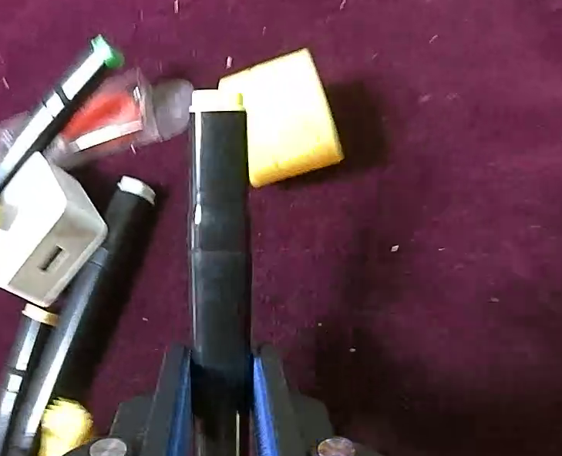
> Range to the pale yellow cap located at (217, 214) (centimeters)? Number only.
10.9
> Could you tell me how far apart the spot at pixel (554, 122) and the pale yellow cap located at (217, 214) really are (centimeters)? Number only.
13.6
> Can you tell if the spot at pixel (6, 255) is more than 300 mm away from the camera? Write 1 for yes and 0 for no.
0
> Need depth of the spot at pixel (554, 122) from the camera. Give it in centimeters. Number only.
15.8
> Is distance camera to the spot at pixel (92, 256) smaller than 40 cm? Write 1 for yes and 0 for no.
1
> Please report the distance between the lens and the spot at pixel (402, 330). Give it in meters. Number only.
0.152
